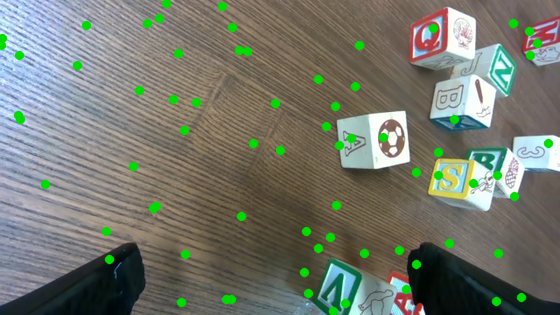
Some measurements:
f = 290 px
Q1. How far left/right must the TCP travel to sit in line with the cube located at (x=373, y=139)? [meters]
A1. 0.051 metres right

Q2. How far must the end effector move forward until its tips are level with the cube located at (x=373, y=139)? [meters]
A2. 0.072 metres

